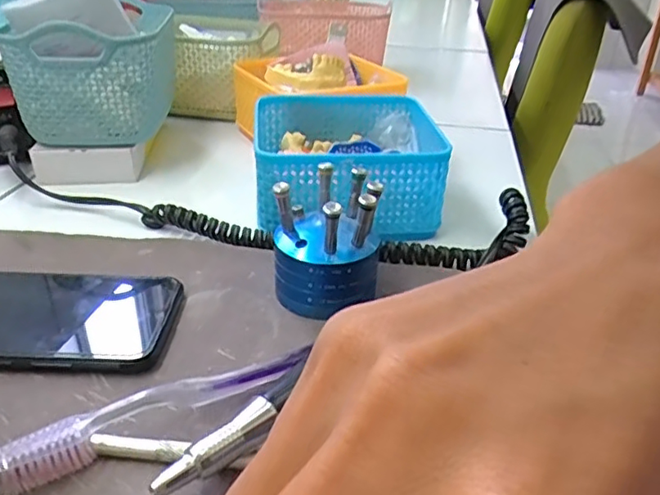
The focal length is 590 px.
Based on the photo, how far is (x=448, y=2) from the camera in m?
2.222

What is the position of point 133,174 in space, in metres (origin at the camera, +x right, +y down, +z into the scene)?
(-0.156, -0.058, 0.468)

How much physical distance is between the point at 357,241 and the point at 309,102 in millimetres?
197

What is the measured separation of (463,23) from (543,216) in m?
1.485

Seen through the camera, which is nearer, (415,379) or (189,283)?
(415,379)

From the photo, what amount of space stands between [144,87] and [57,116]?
0.222ft

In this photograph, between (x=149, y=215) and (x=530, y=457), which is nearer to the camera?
(x=530, y=457)

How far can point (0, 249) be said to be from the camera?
0.378 m

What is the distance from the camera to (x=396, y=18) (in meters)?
1.846

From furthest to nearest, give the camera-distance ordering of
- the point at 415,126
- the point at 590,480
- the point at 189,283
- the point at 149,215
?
the point at 415,126 > the point at 149,215 > the point at 189,283 > the point at 590,480

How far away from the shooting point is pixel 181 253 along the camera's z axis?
37.6cm

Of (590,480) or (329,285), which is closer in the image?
(590,480)

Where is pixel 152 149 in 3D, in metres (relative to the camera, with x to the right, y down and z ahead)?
(-0.166, -0.092, 0.550)

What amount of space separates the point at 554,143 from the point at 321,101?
1.951 feet

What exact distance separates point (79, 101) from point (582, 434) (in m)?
0.431

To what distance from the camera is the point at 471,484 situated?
0.261 ft

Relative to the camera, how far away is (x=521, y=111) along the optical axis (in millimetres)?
836

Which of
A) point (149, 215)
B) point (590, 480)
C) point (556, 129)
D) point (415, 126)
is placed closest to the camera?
point (590, 480)

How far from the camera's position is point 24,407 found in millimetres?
262

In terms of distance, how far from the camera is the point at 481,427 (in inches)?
3.36

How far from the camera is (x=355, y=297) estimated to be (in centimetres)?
31.6

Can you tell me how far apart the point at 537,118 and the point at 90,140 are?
2.130 ft

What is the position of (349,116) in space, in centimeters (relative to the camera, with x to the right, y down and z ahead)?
(1.6, -10.7, 48.3)
